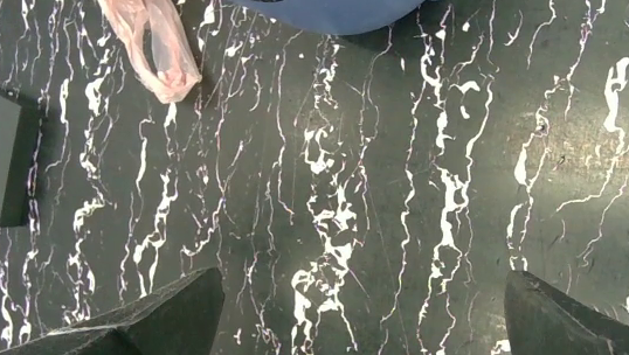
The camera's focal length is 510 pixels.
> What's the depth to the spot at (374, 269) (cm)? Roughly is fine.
44 centimeters
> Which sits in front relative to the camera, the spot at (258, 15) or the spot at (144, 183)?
the spot at (258, 15)
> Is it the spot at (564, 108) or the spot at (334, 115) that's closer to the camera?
the spot at (564, 108)
